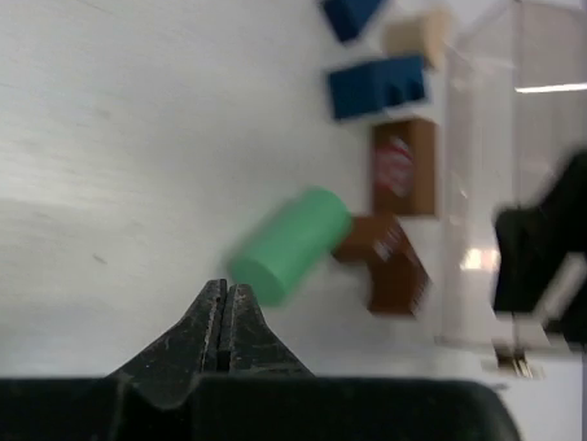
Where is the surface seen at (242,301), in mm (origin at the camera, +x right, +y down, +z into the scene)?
(-12, 20, 123)

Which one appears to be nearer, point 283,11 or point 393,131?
point 283,11

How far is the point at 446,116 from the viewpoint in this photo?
0.453 metres

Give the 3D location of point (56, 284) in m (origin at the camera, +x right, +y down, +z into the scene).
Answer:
(-0.091, 0.025, 0.187)

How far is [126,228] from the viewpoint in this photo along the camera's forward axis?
211mm

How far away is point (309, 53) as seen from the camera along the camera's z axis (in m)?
0.315

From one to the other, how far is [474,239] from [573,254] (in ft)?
0.763

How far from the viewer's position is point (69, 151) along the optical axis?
19.4 centimetres

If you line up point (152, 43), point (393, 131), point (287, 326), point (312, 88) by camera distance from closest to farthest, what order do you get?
point (152, 43)
point (287, 326)
point (312, 88)
point (393, 131)

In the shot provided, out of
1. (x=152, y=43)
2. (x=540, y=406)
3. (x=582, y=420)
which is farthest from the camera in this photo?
(x=582, y=420)

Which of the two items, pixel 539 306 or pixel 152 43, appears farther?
pixel 539 306

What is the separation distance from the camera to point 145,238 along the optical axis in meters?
0.218

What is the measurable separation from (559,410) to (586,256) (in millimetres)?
501

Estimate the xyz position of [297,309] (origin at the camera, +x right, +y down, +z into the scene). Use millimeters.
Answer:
(2, 51, 290)

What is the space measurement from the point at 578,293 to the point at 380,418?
0.762 feet

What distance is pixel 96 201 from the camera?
0.662 feet

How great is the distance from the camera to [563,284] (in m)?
0.245

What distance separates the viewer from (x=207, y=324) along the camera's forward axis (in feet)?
0.344

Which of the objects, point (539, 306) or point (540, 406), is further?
point (540, 406)

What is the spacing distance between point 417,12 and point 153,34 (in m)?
0.271

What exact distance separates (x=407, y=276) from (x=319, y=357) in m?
0.076

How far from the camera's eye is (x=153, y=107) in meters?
0.227
